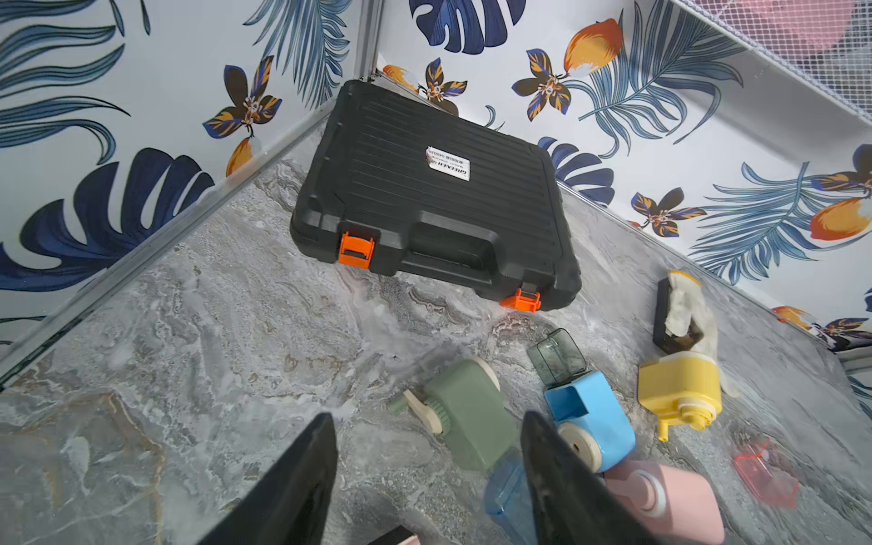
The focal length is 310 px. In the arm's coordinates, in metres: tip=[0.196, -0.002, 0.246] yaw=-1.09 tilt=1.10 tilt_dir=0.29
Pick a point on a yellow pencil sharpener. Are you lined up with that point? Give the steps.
Yellow pencil sharpener: pixel (679, 381)
Going straight down, the gripper lands at: (340, 463)
Error right in the picture ≈ 0.391 m
Error up in the picture ≈ 0.081 m
Picture right, in the arm's axes = (cos(yaw), sin(yaw)) = (cos(-1.09), sin(-1.09)) = (0.462, -0.887)
Picture up, in the arm's axes = (-sin(yaw), cos(yaw)) = (0.887, 0.462)
Move = error right × picture right + error up × picture up = 0.391 × (0.462, -0.887) + 0.081 × (0.887, 0.462) = (0.252, -0.309) m
Target = tip + move = (0.196, -0.002) + (0.252, -0.309) = (0.448, -0.311) m
Distance to move = √(0.252² + (-0.309)²) = 0.399 m
Lined up (within 0.02 m)? 0.399 ≥ 0.02, so no
